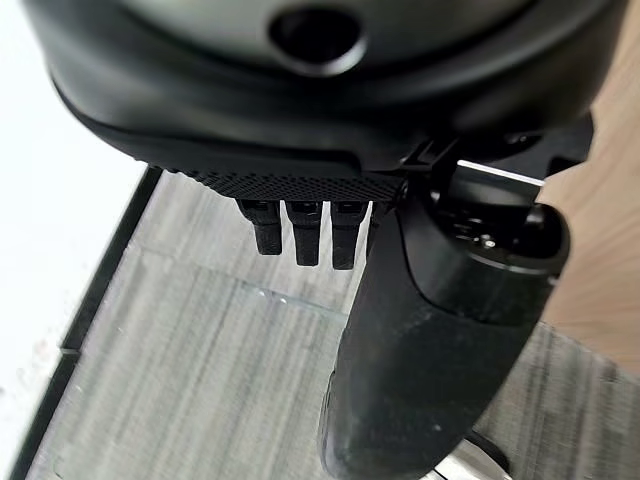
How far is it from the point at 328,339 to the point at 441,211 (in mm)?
554

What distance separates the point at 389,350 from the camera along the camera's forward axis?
0.231ft

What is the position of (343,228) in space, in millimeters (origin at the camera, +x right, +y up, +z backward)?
(5, 12, -157)

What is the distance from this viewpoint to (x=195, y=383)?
618mm

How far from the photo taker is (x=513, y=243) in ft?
0.205

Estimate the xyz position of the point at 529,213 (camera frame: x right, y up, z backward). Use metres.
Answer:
(0.042, 0.008, -0.065)

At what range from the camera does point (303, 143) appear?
0.056 metres

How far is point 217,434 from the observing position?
1.906 feet

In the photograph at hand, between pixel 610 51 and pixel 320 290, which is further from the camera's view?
pixel 320 290

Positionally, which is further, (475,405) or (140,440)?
(140,440)

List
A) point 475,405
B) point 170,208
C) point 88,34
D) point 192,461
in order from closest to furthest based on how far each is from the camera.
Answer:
point 88,34, point 475,405, point 192,461, point 170,208

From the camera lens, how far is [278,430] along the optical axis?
56.0cm

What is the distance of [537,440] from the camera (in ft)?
1.563

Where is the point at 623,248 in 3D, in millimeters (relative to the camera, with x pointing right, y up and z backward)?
(235, 2, -246)

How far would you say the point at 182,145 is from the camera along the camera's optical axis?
0.057 metres

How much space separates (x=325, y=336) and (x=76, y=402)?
56.9cm

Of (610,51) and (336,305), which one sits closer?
(610,51)

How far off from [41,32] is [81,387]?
0.869 meters

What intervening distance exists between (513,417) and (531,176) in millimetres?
575

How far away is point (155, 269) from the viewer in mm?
705

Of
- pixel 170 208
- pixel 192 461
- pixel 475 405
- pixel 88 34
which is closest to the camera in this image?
pixel 88 34

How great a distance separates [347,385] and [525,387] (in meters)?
0.549

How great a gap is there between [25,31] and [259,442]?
32.16 inches
